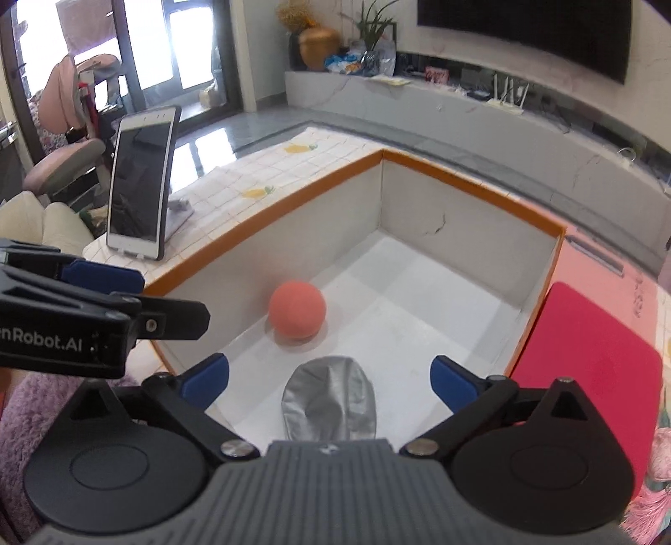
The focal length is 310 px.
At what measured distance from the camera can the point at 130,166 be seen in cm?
35.2

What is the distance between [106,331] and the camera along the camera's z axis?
76 millimetres

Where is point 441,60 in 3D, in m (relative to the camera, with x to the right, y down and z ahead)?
(0.654, -1.313, 1.440)

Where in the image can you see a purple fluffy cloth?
[25,403]

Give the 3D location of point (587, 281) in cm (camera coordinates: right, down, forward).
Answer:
(33.6, 0.0, 31.1)

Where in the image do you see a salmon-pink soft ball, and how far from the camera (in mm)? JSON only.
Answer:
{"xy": [298, 309], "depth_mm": 266}

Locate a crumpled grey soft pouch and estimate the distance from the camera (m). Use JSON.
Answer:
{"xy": [329, 398], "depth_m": 0.227}

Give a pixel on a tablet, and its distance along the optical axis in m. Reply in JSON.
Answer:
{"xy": [141, 185], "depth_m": 0.350}

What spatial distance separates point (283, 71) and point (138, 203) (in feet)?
7.693

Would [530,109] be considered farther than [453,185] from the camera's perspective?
Yes

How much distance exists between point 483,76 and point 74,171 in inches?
80.88

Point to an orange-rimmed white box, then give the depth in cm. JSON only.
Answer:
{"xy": [474, 189], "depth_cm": 26.4}

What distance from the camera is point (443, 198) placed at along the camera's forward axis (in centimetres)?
29.4

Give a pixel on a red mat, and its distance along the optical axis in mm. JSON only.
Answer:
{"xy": [587, 361], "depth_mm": 132}

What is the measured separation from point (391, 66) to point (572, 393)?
210.2cm

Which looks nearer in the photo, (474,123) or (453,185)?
(453,185)

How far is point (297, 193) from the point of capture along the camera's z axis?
0.844ft

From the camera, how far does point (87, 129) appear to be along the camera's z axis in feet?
3.216

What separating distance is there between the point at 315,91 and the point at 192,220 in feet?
6.374

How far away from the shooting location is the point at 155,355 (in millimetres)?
280

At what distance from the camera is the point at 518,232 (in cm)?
25.2

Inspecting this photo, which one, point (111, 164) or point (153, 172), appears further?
point (111, 164)

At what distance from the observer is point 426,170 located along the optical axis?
0.290 metres
